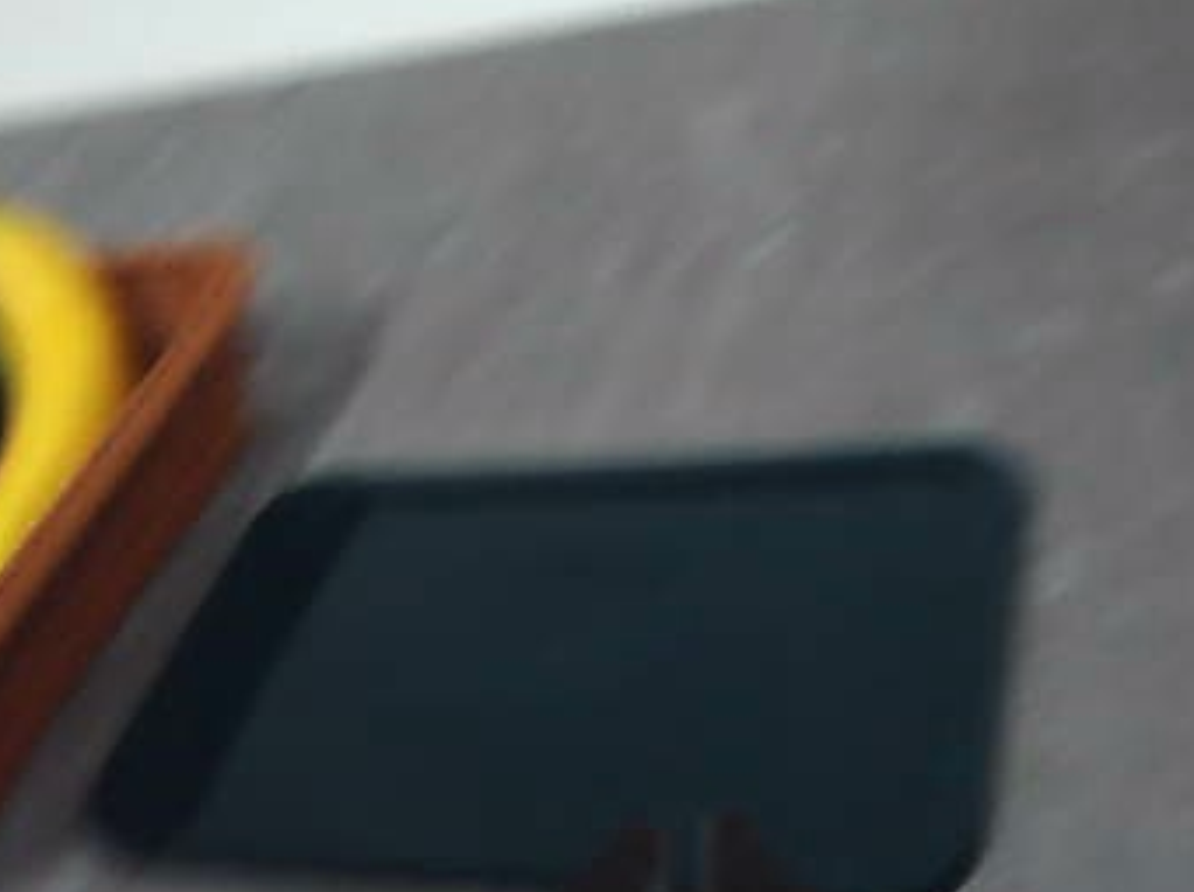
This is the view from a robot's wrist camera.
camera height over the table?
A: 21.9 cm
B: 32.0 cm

B

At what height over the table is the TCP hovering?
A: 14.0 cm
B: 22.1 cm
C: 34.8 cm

B

